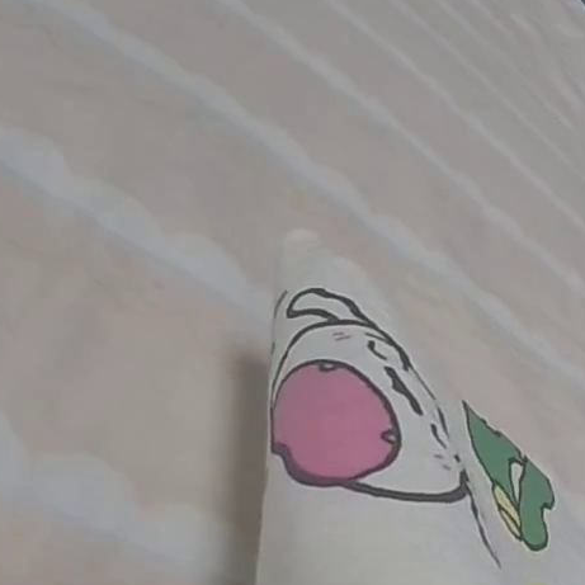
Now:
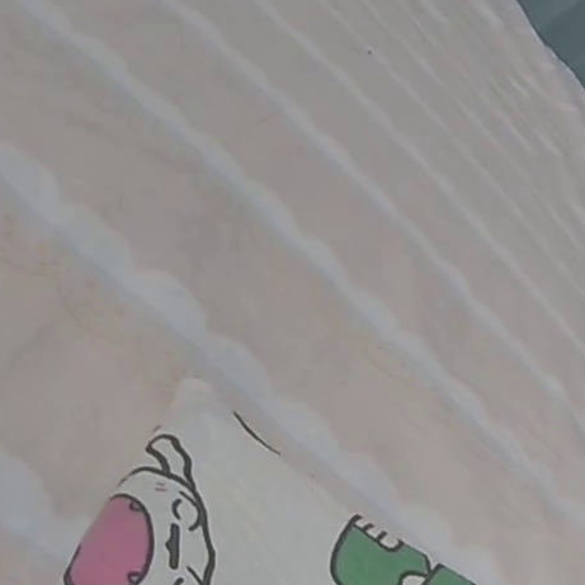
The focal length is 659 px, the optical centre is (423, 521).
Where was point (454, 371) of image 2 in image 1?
[481, 283]
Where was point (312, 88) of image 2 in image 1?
[288, 6]
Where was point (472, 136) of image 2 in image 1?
[450, 30]
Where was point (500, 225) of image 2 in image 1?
[495, 121]
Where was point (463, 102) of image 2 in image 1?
out of view
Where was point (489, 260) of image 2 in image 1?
[491, 160]
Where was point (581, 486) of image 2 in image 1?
out of view
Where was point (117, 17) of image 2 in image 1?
out of view
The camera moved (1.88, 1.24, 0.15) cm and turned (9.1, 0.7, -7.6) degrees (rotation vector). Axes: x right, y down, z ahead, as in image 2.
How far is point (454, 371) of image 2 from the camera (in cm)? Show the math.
Same point in image 1: (481, 283)
Lens distortion: too large to triangulate
Estimated depth: about 29.2 cm
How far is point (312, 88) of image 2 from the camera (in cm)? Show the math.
Same point in image 1: (288, 6)
Lens distortion: too large to triangulate
Estimated depth: about 29.6 cm
